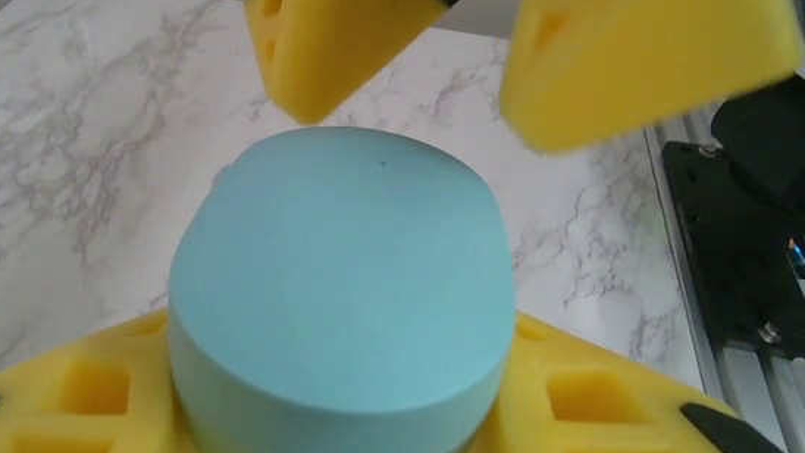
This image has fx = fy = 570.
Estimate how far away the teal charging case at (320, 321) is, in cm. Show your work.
True span: about 3.5 cm
Edge pixels: (169, 321), (513, 321)
Span in the image = 513 - 169 = 344 px
Distance from the camera = focal length * true span / span in the image = 570 * 3.5 / 344 = 5.8 cm
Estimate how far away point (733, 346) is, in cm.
38.3
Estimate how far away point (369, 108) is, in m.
0.55
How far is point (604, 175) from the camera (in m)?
0.50
